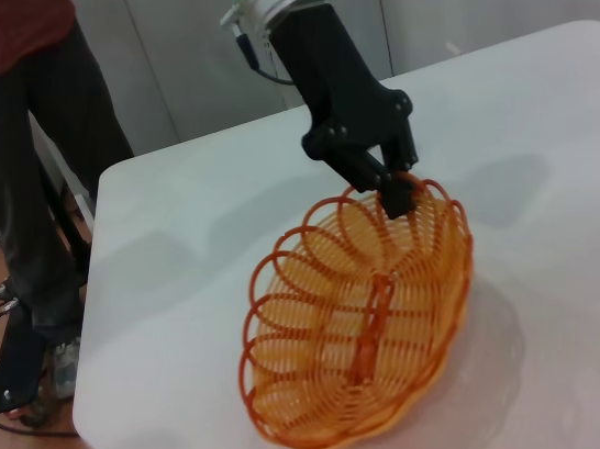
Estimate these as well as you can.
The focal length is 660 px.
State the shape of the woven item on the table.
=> Oval, with a looped rim
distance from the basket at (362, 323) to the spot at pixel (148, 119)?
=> roughly 181.5 centimeters
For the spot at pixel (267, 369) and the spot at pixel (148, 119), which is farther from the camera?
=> the spot at pixel (148, 119)
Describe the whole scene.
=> A black robotic gripper reaches over a white table and holds the edge of an orange-brown woven basket, which is tilted so its inside is visible. A person in dark trousers and sneakers is partly visible at the left, and there are pale grey panels in the background.
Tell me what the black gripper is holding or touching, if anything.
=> The black gripper is gripping the rim of an orange woven basket.
